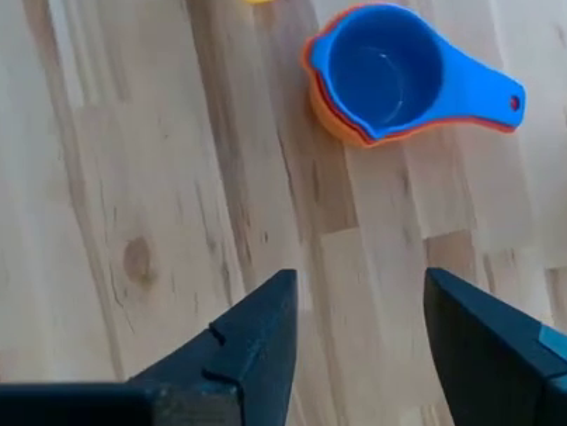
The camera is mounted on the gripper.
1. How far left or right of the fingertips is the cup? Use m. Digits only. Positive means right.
0.041
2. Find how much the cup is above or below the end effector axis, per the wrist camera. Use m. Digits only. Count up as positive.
0.027
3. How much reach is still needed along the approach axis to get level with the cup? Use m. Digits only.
0.225
